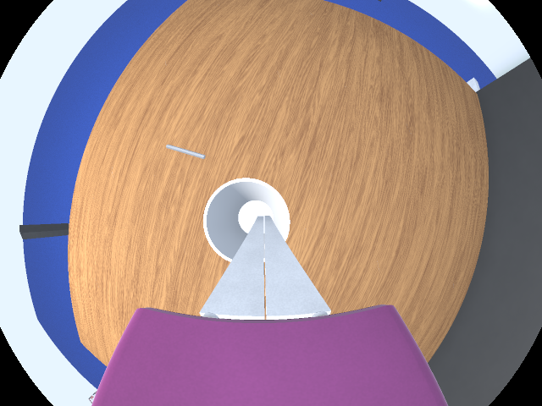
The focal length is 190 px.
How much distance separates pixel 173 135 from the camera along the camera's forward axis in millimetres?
259

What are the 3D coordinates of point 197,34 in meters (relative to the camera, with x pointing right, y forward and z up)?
(-0.165, 0.270, 0.380)

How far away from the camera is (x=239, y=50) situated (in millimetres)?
265

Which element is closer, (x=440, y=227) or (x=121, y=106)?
(x=440, y=227)

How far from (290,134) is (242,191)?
12.4cm

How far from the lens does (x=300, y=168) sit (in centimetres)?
25.4

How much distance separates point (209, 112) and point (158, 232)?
0.21 m

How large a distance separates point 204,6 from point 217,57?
0.28m

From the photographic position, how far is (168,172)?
0.844 feet

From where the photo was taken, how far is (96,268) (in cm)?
25.4

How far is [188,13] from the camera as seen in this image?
0.905ft

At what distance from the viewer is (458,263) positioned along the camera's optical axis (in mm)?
241

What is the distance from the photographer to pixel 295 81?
0.852 feet

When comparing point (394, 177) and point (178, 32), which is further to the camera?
point (178, 32)

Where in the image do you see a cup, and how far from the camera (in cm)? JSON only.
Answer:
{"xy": [240, 215], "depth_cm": 24.9}

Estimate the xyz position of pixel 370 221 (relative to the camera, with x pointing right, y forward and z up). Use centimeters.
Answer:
(14.9, 24.9, -2.7)

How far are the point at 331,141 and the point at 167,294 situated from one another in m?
0.36
